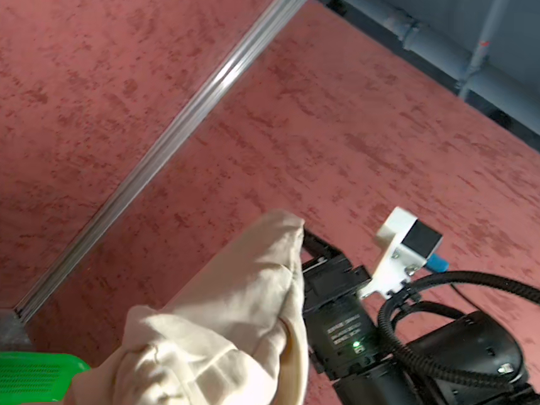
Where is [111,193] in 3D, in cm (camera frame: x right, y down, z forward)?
(-36.2, -2.2, 92.5)

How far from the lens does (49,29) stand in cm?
55.0

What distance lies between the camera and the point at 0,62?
0.519 m

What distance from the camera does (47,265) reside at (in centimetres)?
90.9

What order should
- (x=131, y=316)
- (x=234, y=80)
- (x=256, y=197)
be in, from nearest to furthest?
(x=131, y=316) < (x=256, y=197) < (x=234, y=80)

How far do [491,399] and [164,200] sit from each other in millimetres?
697

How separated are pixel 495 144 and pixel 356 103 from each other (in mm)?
222

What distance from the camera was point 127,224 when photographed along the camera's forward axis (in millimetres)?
939

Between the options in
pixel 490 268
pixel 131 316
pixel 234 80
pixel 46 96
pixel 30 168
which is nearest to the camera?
pixel 131 316

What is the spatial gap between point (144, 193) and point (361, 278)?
666 mm

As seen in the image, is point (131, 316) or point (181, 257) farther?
point (181, 257)

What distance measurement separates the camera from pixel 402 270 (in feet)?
1.435

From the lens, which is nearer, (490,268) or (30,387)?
(30,387)

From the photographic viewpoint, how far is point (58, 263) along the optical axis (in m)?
0.929

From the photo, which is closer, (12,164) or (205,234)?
(12,164)

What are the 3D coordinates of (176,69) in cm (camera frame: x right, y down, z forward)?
(-18.5, -23.8, 82.6)

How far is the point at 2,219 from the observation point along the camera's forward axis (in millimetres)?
696

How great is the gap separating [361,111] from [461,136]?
6.37 inches

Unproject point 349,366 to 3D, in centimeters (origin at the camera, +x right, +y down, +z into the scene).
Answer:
(6.1, 13.0, 38.1)

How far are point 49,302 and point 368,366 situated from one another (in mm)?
833

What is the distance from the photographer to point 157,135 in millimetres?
920

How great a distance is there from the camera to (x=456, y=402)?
373mm

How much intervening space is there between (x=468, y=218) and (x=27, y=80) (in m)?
0.729
